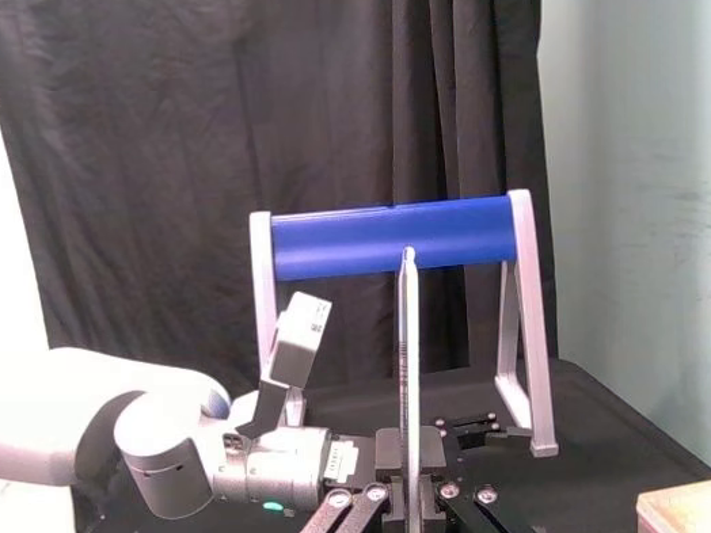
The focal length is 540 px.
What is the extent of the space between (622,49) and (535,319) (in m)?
0.702

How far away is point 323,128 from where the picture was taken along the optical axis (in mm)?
1200

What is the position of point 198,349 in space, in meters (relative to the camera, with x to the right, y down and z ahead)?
(-0.401, 0.212, 1.393)

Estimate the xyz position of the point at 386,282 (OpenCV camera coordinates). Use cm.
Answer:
(6.7, 3.4, 115.6)

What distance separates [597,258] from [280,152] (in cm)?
75.8

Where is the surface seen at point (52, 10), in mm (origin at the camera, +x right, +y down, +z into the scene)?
(-732, -621, 1290)

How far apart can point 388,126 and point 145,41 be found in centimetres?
62.0

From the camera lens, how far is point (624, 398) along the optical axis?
1141 mm

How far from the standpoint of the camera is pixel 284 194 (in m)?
1.256

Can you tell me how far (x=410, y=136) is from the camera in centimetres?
104.7

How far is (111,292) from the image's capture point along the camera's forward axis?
1.416 metres

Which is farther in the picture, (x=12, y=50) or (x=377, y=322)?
(x=12, y=50)

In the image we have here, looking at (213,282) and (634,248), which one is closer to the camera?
(634,248)

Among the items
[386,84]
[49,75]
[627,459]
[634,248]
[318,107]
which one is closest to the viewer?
[627,459]

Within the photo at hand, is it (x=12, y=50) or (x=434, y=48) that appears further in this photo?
(x=12, y=50)

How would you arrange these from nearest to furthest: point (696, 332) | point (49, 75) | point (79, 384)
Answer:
point (79, 384), point (696, 332), point (49, 75)

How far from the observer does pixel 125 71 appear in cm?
127.9

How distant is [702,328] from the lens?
2.859 feet

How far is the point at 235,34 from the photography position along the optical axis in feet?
3.923

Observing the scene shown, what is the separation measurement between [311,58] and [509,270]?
2.579 feet

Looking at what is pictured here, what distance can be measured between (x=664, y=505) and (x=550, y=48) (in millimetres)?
1120

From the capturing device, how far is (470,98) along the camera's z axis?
2.836 feet

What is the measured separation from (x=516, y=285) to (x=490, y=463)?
0.197 m
